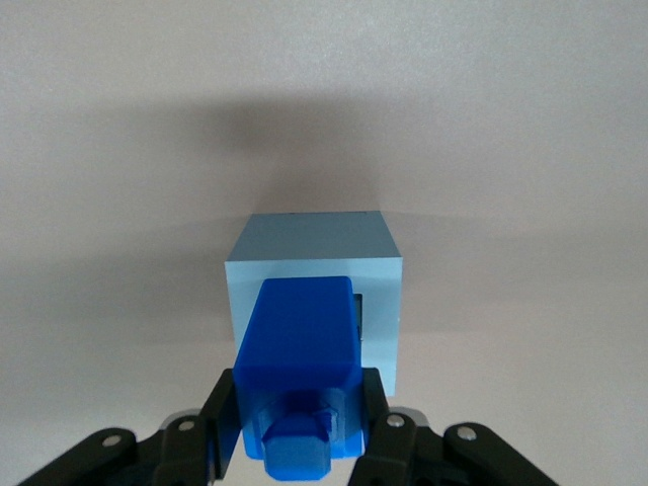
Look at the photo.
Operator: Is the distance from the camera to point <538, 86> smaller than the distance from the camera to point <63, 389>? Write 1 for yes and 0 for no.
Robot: 1
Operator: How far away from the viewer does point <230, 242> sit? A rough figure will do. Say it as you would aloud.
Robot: Eleven inches.
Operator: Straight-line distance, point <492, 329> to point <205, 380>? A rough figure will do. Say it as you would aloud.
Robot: Nine inches.
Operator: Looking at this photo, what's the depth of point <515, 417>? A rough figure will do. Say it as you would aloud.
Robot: Thirteen inches.
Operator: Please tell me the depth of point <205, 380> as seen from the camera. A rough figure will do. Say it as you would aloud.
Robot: Thirteen inches.
